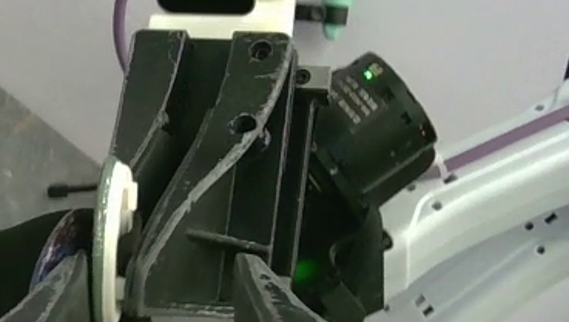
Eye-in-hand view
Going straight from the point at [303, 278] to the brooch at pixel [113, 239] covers 19.1 centimetres.
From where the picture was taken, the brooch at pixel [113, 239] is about 16.5 centimetres away.
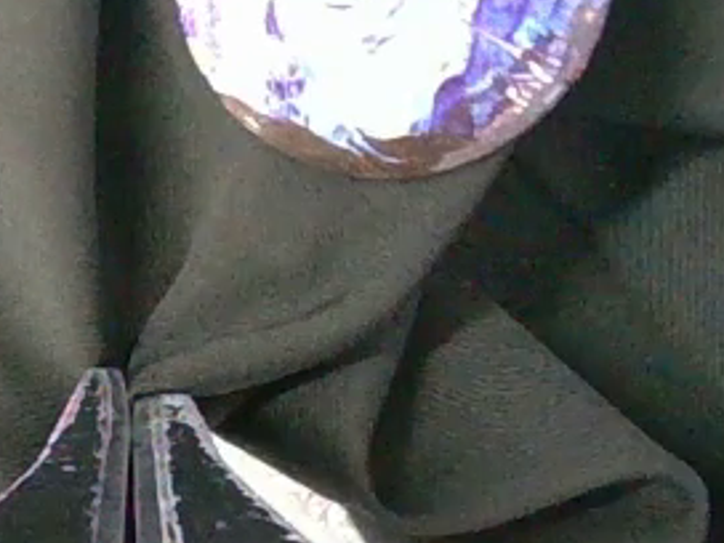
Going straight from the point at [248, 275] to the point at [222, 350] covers 1.0 centimetres.
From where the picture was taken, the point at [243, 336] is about 13.9 centimetres away.
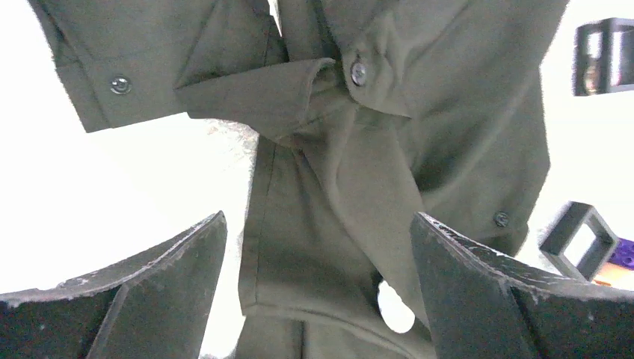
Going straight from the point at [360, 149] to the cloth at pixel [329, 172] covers 2.9 centimetres.
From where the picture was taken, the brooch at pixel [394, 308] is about 25.4 centimetres away.
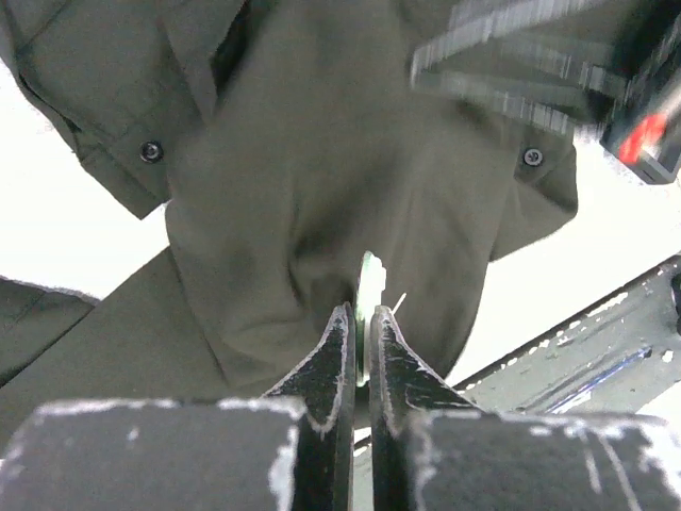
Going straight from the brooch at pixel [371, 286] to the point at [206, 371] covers 18.2 centimetres.
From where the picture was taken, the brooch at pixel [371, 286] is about 13.9 centimetres away.
